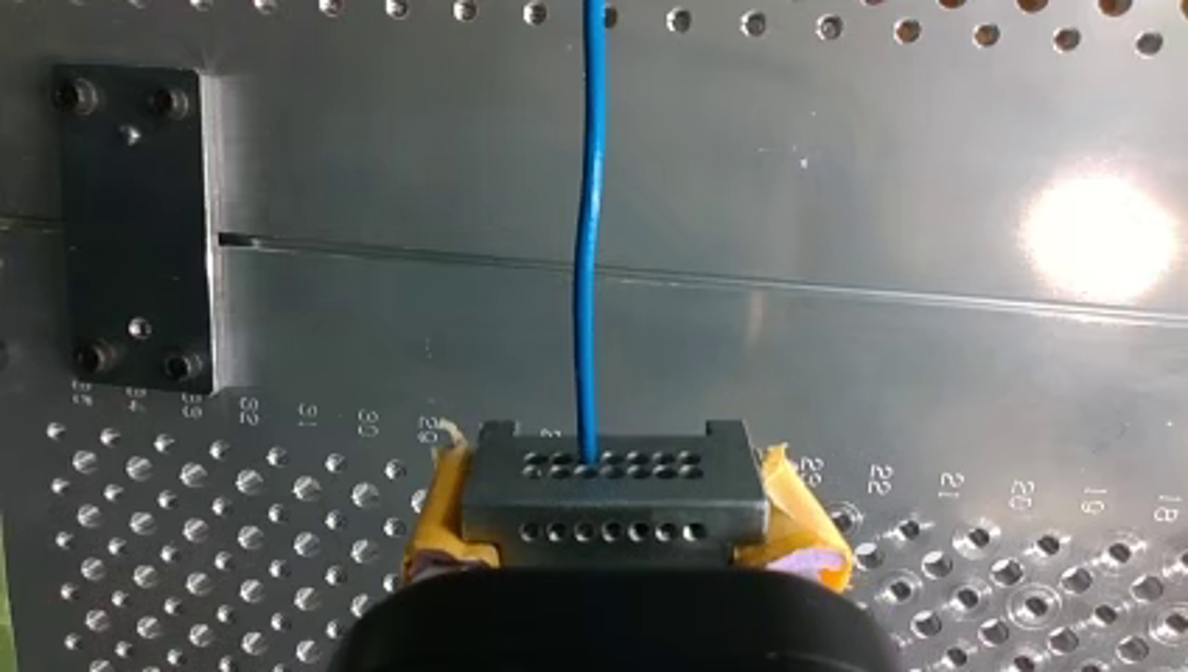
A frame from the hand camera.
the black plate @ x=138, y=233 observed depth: 26.3cm.
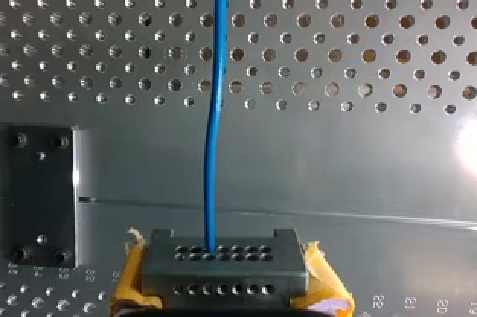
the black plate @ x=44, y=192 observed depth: 32.2cm.
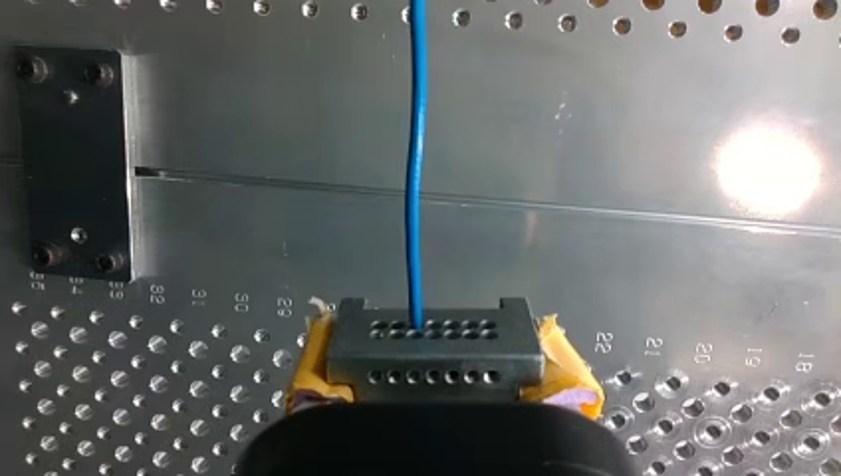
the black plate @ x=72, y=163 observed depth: 26.1cm.
